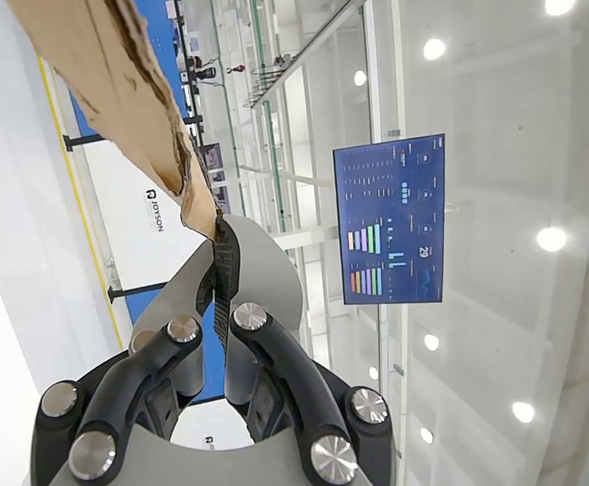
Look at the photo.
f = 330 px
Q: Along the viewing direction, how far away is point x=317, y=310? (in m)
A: around 6.098 m
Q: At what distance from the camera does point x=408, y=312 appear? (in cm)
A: around 523.1 cm
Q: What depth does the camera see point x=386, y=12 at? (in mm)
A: around 3895 mm
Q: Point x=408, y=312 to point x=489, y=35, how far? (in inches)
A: around 142.4 in
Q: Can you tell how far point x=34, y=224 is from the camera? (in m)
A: around 1.657 m
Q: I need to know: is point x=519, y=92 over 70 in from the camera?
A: yep
